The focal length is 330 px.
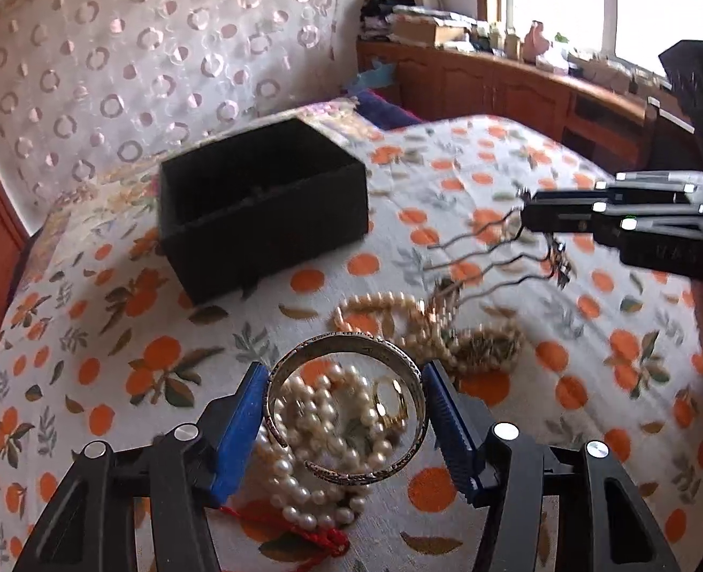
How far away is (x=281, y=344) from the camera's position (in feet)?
0.57

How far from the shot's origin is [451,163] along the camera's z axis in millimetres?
300

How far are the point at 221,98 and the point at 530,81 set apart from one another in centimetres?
168.3

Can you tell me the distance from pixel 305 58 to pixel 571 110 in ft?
5.18

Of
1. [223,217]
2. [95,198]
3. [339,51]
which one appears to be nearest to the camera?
[223,217]

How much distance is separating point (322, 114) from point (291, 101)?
35.11 inches

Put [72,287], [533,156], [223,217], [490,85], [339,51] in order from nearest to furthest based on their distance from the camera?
[223,217]
[72,287]
[533,156]
[490,85]
[339,51]

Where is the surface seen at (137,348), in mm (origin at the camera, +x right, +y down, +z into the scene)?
(-135, 40, 174)

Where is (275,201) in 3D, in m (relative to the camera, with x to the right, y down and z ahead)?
(-0.041, -0.046, 0.173)

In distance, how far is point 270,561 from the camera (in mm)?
97

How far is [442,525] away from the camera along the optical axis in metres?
0.10

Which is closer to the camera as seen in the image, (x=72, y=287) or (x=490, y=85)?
(x=72, y=287)

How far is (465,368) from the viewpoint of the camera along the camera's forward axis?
0.15 m

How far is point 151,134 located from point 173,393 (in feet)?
6.63

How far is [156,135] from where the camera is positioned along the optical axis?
157.7cm

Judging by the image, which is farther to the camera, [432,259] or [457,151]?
[457,151]

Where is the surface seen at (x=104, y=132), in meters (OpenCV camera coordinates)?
(-1.441, -0.901, 1.364)

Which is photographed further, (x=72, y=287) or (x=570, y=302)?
(x=72, y=287)

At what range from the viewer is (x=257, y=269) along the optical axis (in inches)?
7.81

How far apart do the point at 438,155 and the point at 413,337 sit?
0.741ft

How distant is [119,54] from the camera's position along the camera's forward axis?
44.26 inches

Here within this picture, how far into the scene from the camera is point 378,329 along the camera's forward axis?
0.576ft

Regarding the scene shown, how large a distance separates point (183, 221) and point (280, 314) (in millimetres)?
131
